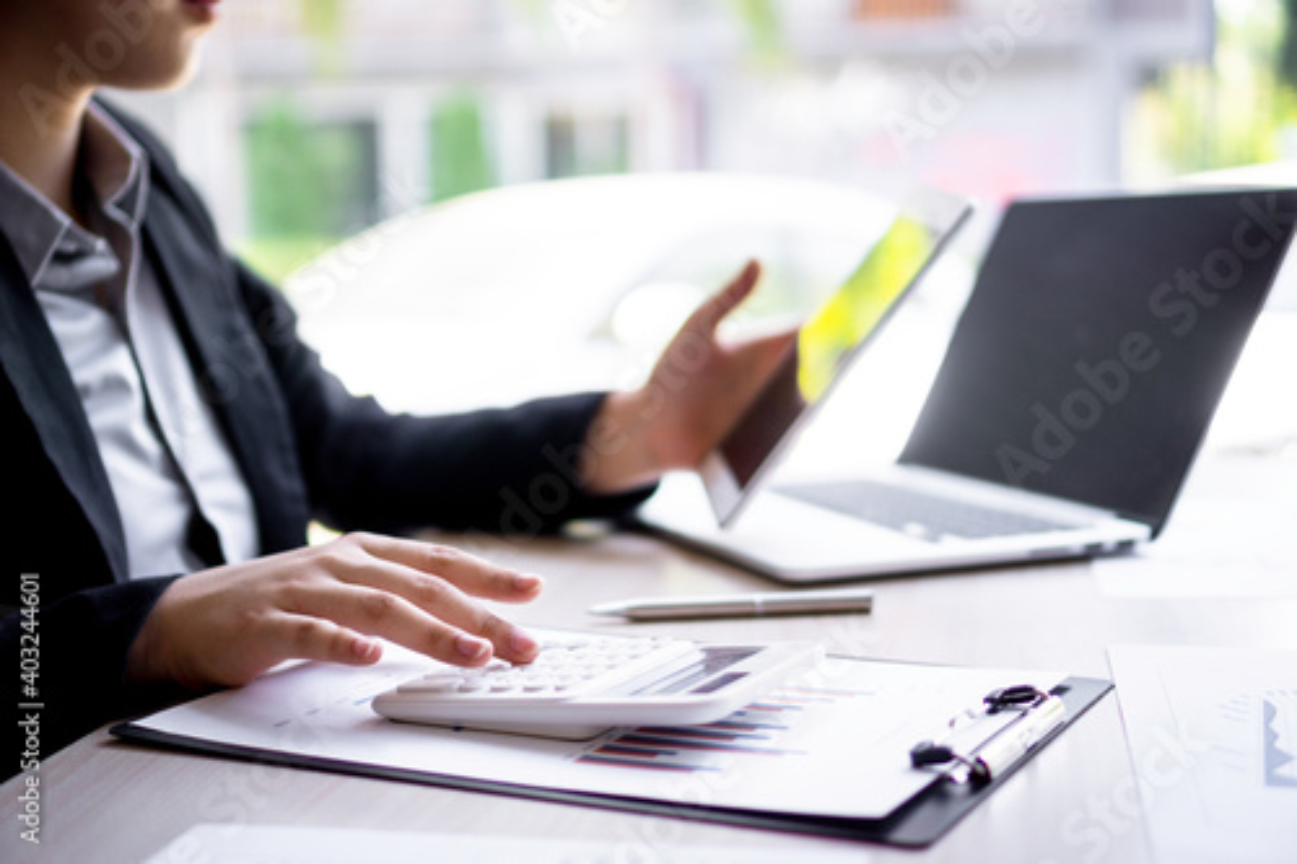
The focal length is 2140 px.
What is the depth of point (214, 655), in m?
0.849
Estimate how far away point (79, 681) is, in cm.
84.8
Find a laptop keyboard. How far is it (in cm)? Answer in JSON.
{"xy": [916, 512], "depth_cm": 115.7}
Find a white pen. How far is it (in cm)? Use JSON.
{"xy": [740, 605], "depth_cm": 95.7}
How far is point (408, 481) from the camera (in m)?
1.268
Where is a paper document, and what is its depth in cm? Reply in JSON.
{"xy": [686, 764], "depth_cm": 74.1}
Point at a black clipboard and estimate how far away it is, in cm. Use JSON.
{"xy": [896, 826], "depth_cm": 68.4}
